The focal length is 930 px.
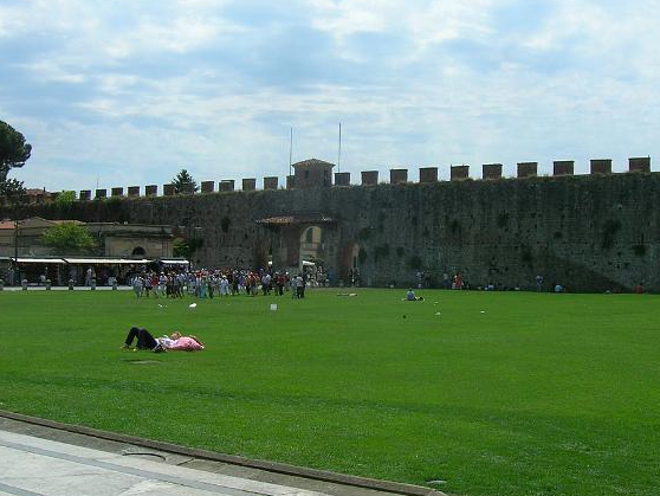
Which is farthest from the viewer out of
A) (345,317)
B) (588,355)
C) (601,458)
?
(345,317)

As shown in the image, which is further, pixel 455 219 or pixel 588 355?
pixel 455 219

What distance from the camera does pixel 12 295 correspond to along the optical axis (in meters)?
38.9

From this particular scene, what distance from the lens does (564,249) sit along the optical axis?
152 ft

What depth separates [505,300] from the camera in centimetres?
3495

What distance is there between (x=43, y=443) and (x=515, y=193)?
138 ft

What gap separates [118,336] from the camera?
18.3 m

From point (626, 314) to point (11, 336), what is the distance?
16.5 meters

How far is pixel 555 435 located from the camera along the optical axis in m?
8.32

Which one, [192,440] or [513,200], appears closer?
[192,440]

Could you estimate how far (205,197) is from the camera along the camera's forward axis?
197 feet

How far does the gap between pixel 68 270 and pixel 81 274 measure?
0.86 metres

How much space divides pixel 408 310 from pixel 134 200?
40.3 metres

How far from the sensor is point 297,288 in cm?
3667

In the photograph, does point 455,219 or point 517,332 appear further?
point 455,219

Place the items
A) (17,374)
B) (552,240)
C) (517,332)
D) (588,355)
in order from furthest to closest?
(552,240) > (517,332) > (588,355) > (17,374)

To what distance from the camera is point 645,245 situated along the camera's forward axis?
44224 millimetres

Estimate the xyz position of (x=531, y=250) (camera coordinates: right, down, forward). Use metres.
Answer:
(10.34, 0.12, 47.38)

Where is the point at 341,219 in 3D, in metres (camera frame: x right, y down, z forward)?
(0.66, -1.64, 53.81)

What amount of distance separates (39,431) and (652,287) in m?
39.6

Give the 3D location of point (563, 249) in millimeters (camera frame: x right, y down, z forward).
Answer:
(11756, 61, 46475)

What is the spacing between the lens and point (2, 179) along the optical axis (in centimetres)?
7139

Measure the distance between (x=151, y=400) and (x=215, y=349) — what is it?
5.55 metres
